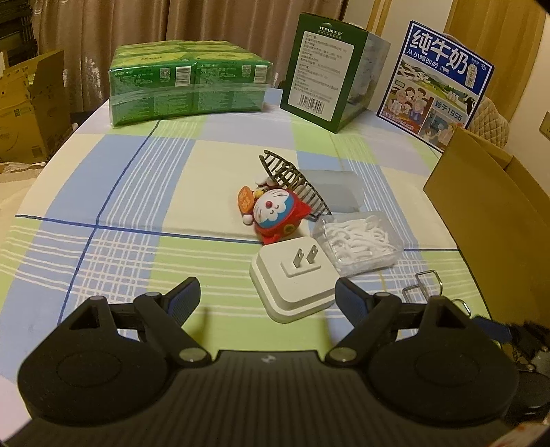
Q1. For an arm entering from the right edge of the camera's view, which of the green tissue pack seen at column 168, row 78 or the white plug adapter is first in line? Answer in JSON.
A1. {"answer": "the white plug adapter"}

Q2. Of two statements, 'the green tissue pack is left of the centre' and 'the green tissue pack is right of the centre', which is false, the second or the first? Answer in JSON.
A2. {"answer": "the second"}

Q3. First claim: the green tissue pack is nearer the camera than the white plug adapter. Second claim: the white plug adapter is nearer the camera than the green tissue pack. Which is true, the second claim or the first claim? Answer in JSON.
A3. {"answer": "the second claim"}

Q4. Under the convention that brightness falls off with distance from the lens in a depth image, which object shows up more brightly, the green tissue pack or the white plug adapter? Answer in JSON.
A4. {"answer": "the white plug adapter"}

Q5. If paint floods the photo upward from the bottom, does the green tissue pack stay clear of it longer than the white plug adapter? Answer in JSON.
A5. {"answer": "yes"}

